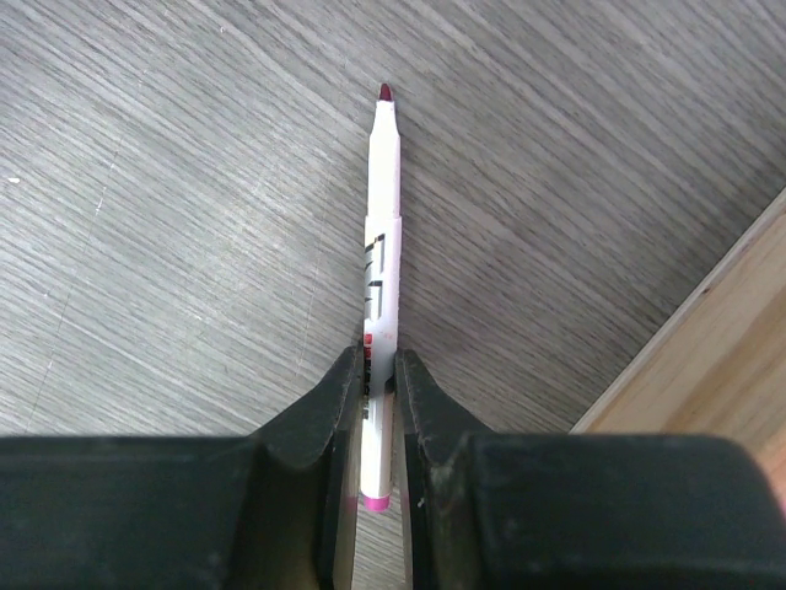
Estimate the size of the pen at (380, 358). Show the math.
True span ≈ 12.8 cm
Endpoints: (377, 510), (386, 84)
Apparent span = √((386 - 377)² + (510 - 84)²) = 426 px
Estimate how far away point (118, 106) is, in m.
0.123
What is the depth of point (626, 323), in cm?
14.9
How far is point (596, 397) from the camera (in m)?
0.158
